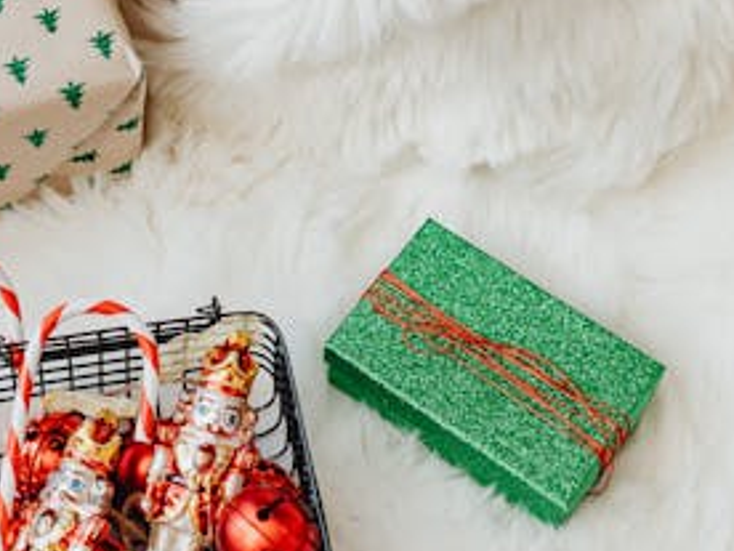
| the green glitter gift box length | 15.5 cm |
